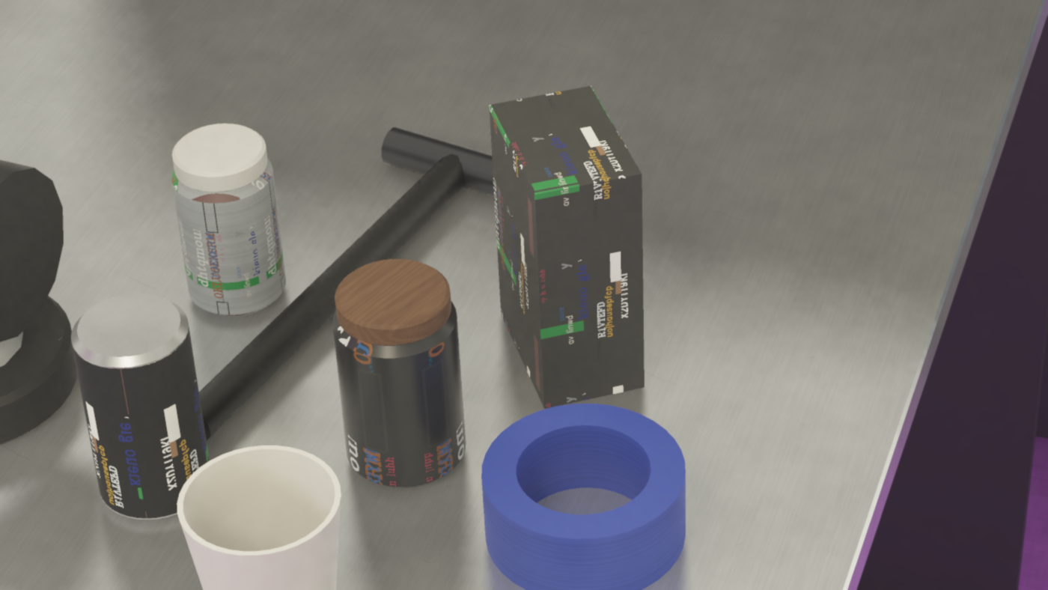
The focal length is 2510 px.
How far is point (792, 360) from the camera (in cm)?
156.0
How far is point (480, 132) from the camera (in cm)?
177.6
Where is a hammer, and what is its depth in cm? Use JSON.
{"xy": [373, 245], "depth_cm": 163.3}
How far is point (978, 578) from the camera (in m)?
2.490
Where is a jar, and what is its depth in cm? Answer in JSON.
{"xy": [228, 219], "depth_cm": 156.4}
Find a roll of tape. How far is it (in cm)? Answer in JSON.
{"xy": [584, 461], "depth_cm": 146.1}
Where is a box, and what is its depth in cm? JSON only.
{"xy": [569, 245], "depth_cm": 146.2}
